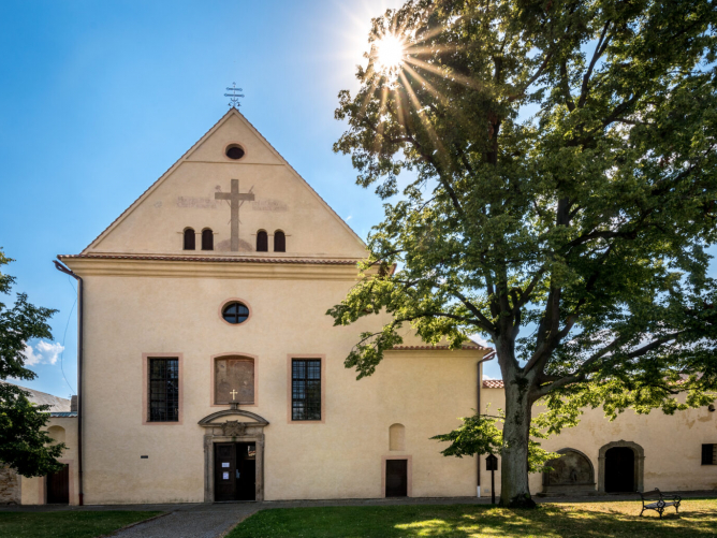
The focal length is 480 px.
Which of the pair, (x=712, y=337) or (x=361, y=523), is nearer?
(x=712, y=337)

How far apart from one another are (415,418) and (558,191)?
10.1 metres

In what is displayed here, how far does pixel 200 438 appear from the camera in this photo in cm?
1700

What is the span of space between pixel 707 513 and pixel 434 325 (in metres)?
8.51

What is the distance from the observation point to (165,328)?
1753 centimetres

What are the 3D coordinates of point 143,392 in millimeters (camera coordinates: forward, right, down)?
(17138, -7741, 4435)

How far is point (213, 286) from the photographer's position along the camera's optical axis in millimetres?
17822

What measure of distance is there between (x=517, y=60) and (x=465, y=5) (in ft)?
6.54

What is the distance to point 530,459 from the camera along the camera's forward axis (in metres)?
13.9

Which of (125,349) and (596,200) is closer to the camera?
(596,200)

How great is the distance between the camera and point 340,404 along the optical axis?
58.4ft

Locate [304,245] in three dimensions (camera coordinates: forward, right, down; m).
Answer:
(18.28, -2.07, -0.90)

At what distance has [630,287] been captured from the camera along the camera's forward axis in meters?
12.3

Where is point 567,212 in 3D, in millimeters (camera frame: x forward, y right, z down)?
(12948, 5531, -1509)

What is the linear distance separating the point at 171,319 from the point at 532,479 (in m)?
14.6

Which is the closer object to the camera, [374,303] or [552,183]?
[552,183]

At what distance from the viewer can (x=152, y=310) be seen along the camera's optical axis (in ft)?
57.6

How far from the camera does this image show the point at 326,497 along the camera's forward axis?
17.2 meters

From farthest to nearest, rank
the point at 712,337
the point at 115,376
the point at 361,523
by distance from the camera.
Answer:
the point at 115,376
the point at 361,523
the point at 712,337

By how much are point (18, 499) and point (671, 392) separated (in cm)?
2083

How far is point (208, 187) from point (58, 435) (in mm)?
10272

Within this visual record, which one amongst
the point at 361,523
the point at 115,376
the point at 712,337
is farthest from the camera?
the point at 115,376

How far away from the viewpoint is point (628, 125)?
506 inches
